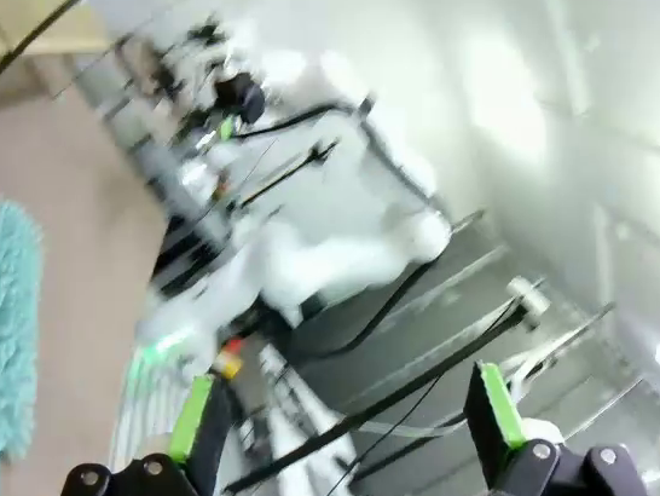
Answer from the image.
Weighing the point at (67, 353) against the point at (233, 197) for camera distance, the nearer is the point at (67, 353).
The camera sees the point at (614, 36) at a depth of 1.5 m.
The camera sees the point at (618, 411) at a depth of 2.4 m.
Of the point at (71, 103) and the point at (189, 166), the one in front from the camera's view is the point at (71, 103).
